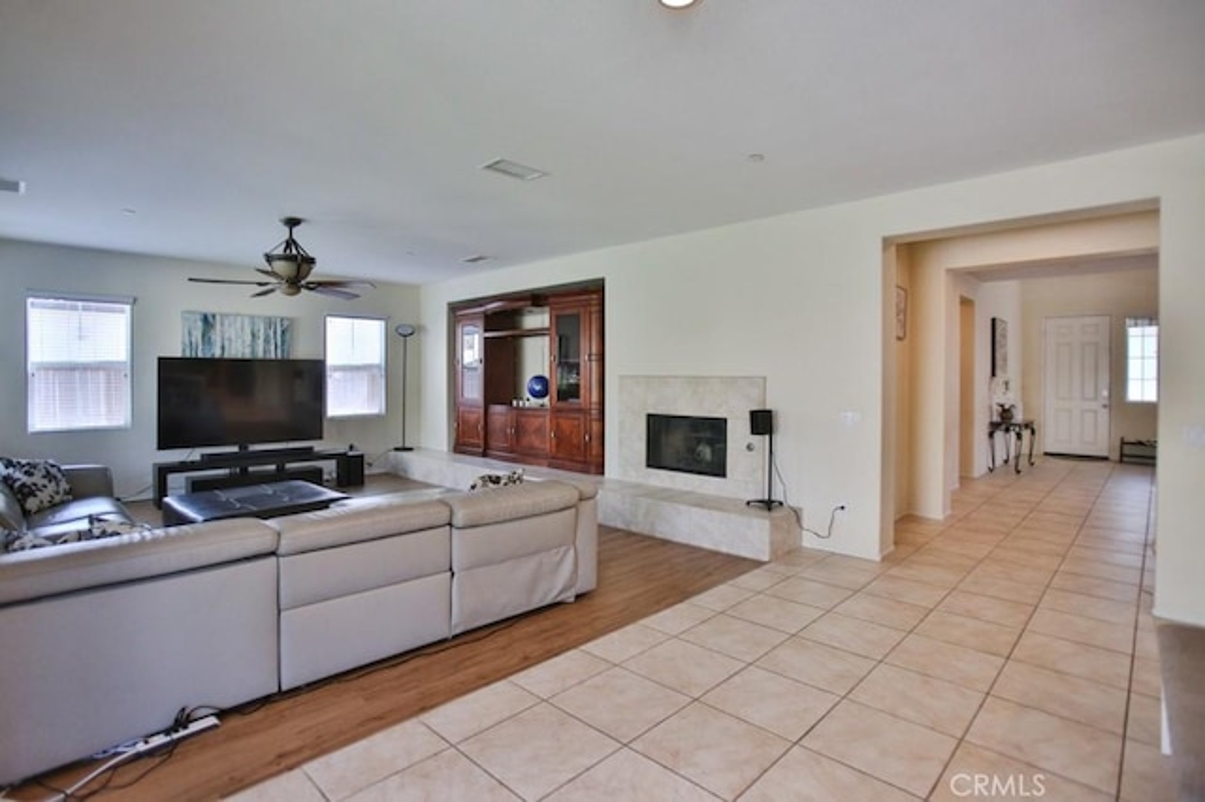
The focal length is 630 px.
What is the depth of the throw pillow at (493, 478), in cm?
400.4
